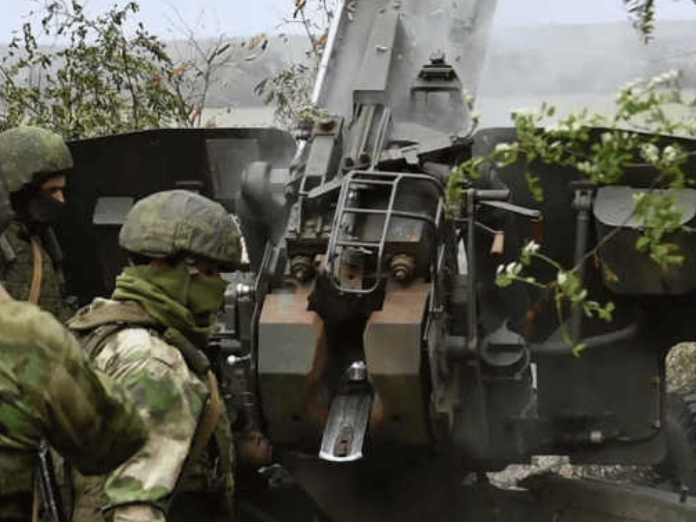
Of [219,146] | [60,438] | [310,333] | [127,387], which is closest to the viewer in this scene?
[60,438]

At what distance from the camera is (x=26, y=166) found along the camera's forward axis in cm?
504

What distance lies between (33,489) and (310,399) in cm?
226

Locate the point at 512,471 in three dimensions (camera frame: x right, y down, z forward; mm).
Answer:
(961, 1229, 10151)

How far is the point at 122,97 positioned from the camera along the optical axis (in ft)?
29.1

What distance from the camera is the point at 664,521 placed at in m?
6.23

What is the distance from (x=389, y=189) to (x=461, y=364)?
2.08 ft

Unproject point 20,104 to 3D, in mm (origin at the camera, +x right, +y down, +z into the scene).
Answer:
(-1576, -749, 8653)

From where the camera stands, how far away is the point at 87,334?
4320 mm

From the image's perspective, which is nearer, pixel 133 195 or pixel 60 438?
pixel 60 438

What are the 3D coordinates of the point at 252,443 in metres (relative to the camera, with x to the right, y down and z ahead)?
(-0.32, 0.61, 5.82)

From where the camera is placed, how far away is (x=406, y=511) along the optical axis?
20.1 ft

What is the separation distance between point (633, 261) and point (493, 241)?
2.07ft

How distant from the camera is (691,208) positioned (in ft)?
19.1

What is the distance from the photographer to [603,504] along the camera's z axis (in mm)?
6282

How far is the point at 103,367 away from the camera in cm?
420

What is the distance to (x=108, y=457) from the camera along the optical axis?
11.2 feet

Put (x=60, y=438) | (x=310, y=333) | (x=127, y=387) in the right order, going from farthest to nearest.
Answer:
(x=310, y=333), (x=127, y=387), (x=60, y=438)

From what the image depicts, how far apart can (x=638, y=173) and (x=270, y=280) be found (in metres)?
1.31

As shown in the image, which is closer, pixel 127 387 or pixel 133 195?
pixel 127 387

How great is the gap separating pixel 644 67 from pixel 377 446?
2.00m

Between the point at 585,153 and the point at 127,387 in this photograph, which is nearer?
the point at 127,387

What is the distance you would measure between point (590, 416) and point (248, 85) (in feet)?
12.5
